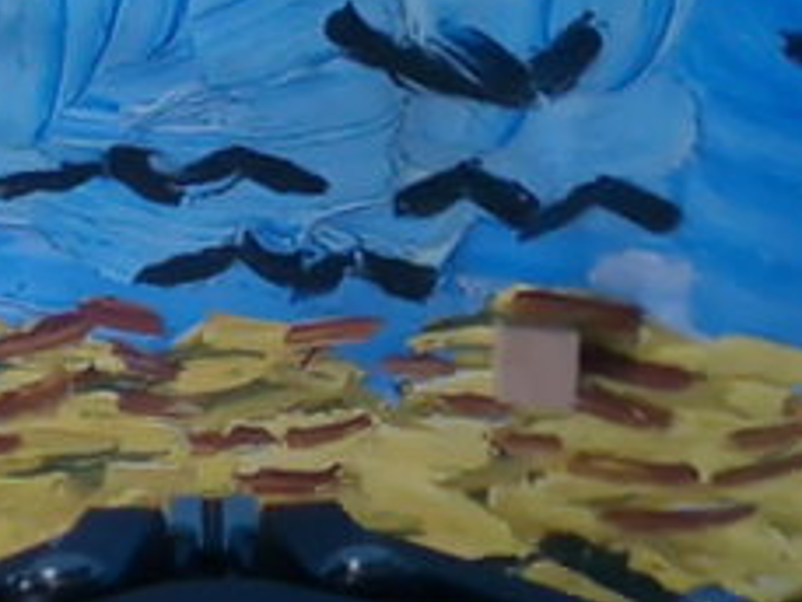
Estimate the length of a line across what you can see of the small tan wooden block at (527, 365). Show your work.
True size ≈ 2.1 cm
Edges: (495, 362), (579, 370)
Size in pixels = √((579 - 495)² + (370 - 362)²) = 84 px
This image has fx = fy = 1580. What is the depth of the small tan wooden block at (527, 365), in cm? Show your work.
Depth = focal length × true size / size in pixels = 1580 × 2.1 / 84 = 39.5 cm
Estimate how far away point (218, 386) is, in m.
0.421
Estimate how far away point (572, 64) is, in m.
0.413
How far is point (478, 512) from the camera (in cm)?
42.0
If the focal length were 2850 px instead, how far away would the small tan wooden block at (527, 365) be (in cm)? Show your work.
Depth = focal length × true size / size in pixels = 2850 × 2.1 / 84 = 71.2 cm
